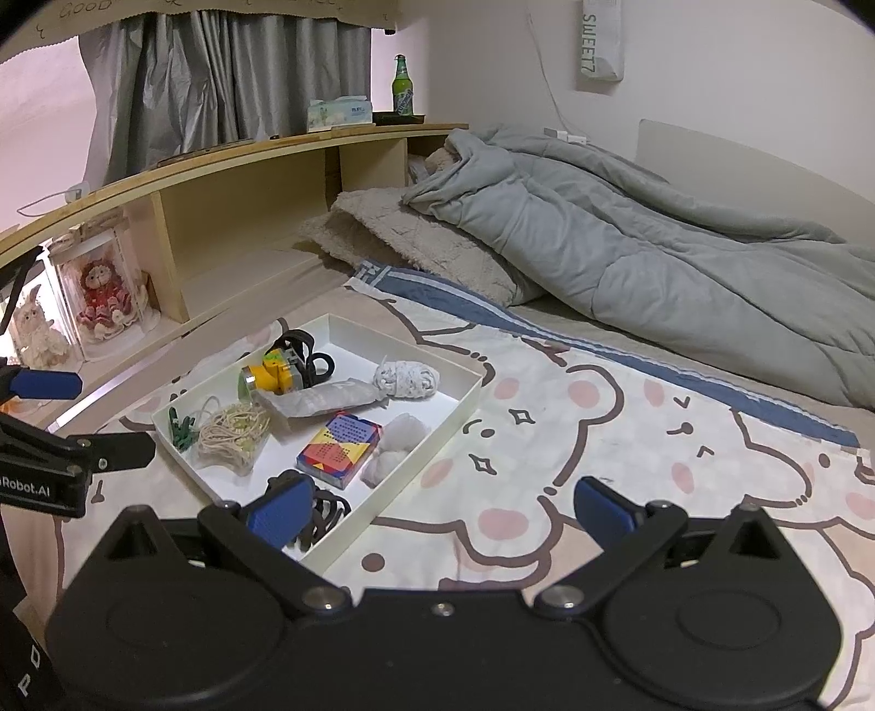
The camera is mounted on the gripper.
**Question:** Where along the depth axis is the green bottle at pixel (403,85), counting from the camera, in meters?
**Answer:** 1.065 m.

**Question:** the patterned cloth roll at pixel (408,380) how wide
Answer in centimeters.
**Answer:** 4.9 cm.

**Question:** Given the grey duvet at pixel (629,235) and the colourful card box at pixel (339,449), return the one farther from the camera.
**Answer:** The grey duvet.

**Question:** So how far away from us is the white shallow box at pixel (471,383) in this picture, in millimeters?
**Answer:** 511 mm.

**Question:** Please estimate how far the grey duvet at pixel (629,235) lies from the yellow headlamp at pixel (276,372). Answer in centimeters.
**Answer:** 69.2 cm.

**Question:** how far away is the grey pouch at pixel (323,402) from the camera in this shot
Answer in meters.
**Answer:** 0.453 m.

